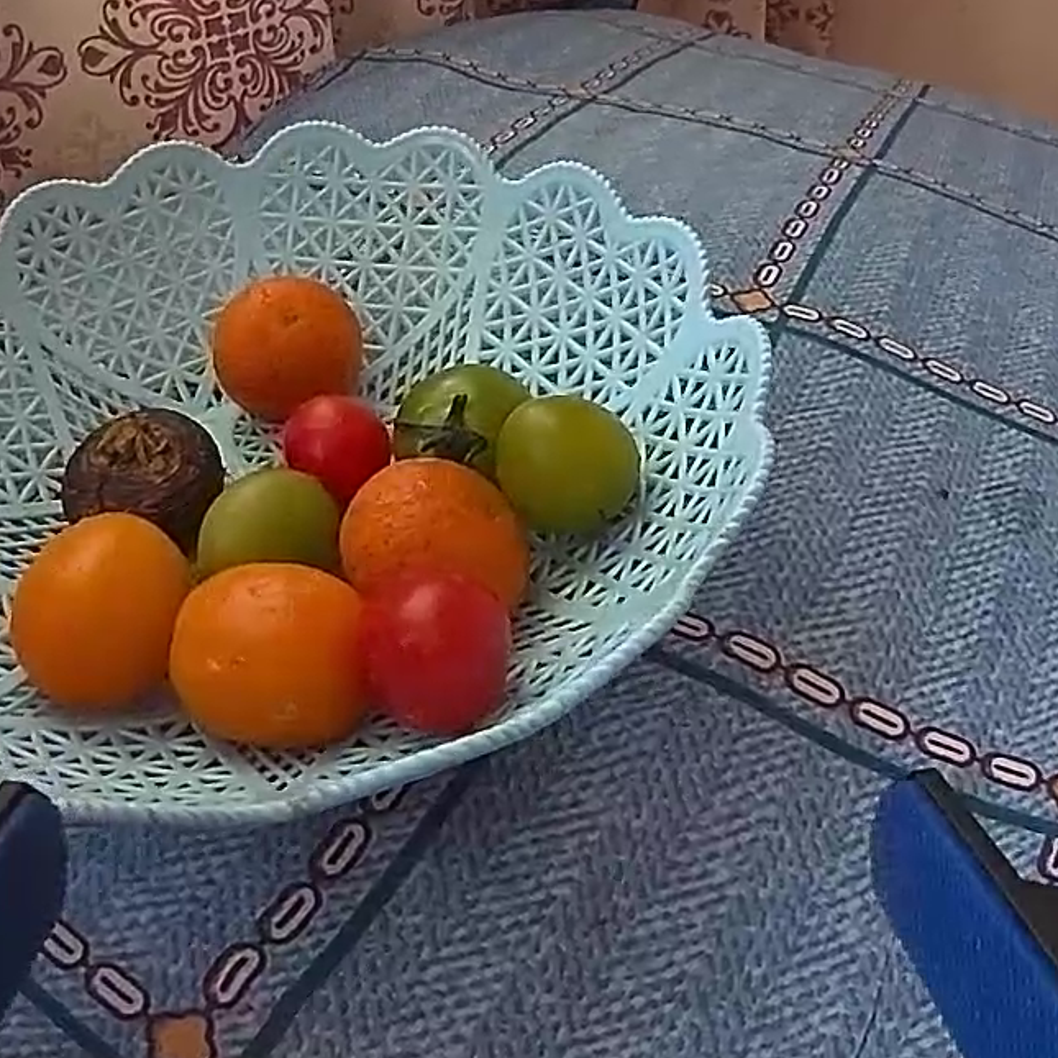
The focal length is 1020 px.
To shift a zoomed-in viewing window from the larger red fruit @ (437, 642) over to the dark wrinkled fruit @ (153, 463), would the window move right or left?

left

In pixel coordinates where y counts downward from the top row, which of the larger red fruit @ (437, 642) or the dark wrinkled fruit @ (153, 463) has the smaller y value?

the dark wrinkled fruit

Plotting raw top-origin pixel (x, y) centers on a standard y-up chart, which point sits nearer the chart's bottom, the dark wrinkled fruit @ (153, 463) or the larger red fruit @ (437, 642)?

the dark wrinkled fruit

A mislabeled point sits on the green fruit @ (563, 456) although it was supposed to mark the dark wrinkled fruit @ (153, 463). Is the mistake an offset to the left or right?

right

